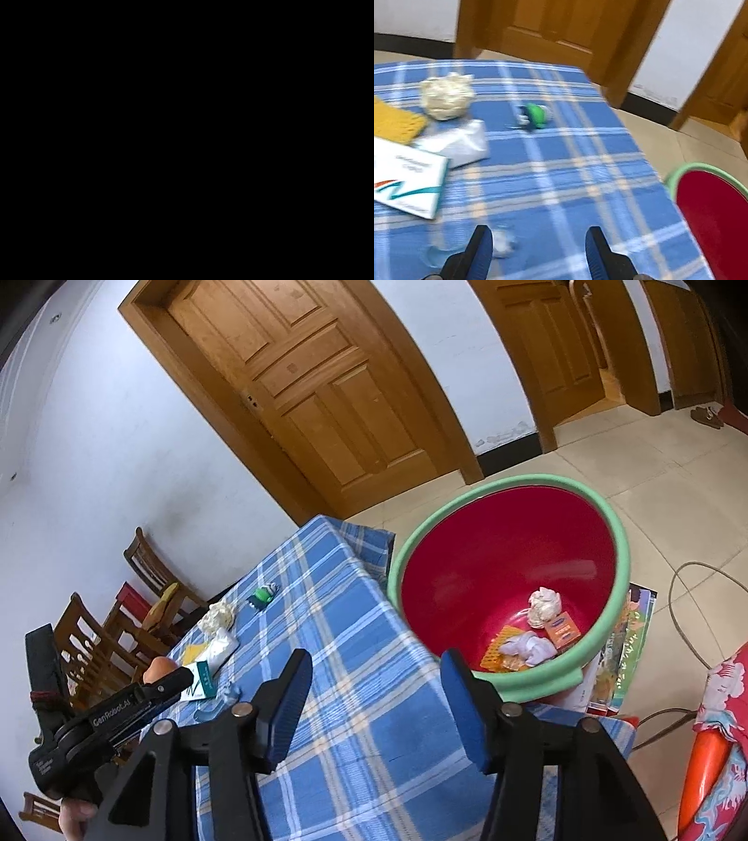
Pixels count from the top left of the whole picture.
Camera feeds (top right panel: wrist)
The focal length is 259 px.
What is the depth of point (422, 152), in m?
0.180
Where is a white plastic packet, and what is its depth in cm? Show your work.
Pixel: (457, 143)
Endpoints: (447, 129), (457, 167)
Size in pixels = √((457 - 447)² + (167 - 129)²) = 39 px
True size ≈ 3.5 cm
Depth = focal length · true size / size in pixels = 259 · 3.5 / 39 = 23.2 cm
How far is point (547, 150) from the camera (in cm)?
27.5
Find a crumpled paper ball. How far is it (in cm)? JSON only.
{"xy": [447, 94], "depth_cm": 23.7}
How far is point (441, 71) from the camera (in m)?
0.324
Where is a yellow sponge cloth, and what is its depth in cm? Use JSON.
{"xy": [383, 127], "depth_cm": 22.1}
